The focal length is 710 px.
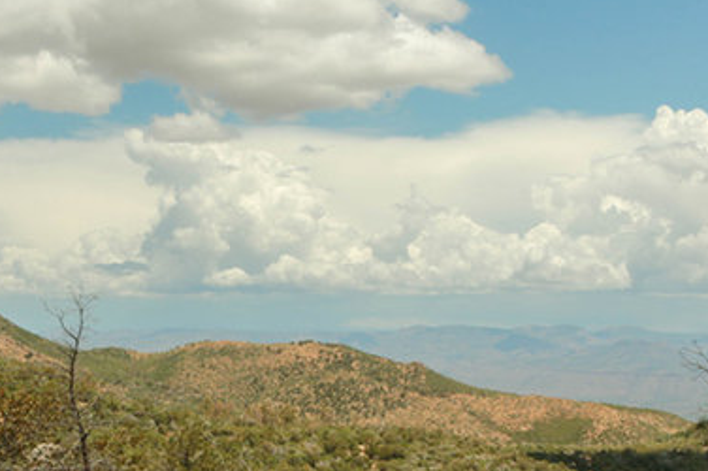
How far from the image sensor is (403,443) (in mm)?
55406

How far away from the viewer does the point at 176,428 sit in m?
44.6

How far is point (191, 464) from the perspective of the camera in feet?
75.7

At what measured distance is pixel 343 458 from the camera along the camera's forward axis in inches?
1953

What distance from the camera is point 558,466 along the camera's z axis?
5281 cm

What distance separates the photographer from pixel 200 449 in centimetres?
2358

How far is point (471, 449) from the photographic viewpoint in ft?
187

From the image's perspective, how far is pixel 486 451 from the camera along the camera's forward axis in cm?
5634

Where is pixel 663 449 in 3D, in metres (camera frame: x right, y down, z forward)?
(23.89, 17.04, 59.39)

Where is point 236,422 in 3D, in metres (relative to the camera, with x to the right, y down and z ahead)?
(-9.48, 14.80, 54.46)

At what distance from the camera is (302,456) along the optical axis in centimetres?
4782
